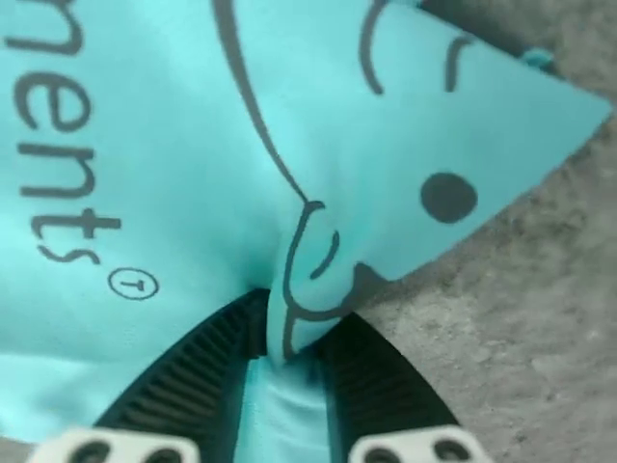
Give the depth of the spot at pixel [215, 367] relative to the camera. I need it in inches.
3.8 inches from the camera.

Give the depth of the spot at pixel [516, 246] relative to the camera. I need it in inches.
4.4 inches from the camera.

Give the depth of the spot at pixel [478, 236] relative to the camera. I need it in inches.
4.3 inches from the camera.

